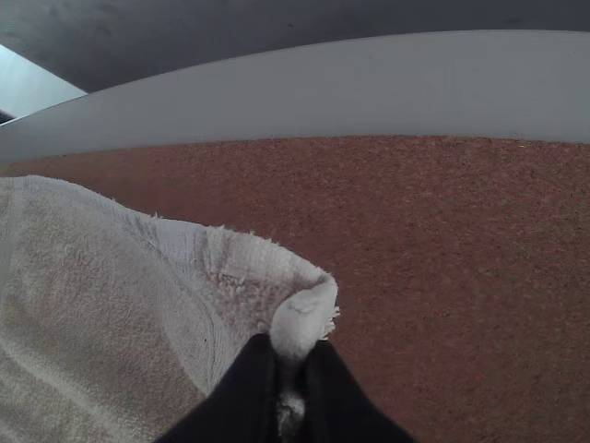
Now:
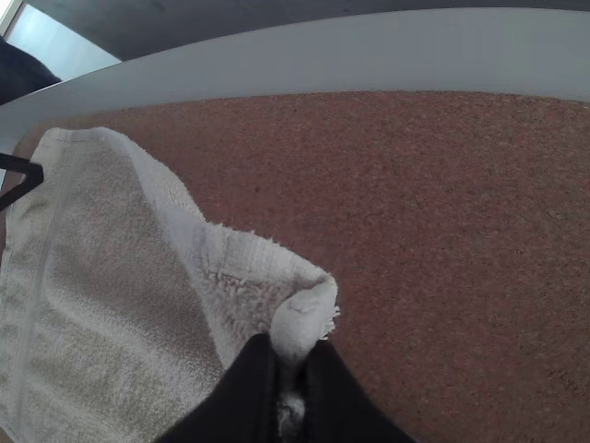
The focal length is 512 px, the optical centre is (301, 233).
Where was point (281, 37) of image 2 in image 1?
[202, 78]
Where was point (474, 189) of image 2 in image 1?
[394, 247]
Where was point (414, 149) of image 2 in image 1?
[331, 203]
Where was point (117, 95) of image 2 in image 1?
[53, 141]
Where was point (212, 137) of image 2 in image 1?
[137, 190]
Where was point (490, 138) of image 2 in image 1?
[413, 189]
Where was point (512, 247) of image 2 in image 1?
[435, 310]
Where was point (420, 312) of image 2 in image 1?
hidden
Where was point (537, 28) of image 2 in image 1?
[470, 55]
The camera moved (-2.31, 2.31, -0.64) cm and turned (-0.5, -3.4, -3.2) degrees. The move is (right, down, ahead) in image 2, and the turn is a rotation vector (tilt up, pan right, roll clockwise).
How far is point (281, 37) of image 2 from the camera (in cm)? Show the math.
In image 1: (202, 78)
Lens distortion: too large to triangulate
Depth ≈ 28.0 cm
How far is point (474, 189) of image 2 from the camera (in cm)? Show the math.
In image 1: (394, 247)
Lens distortion: too large to triangulate
Depth ≈ 19.0 cm
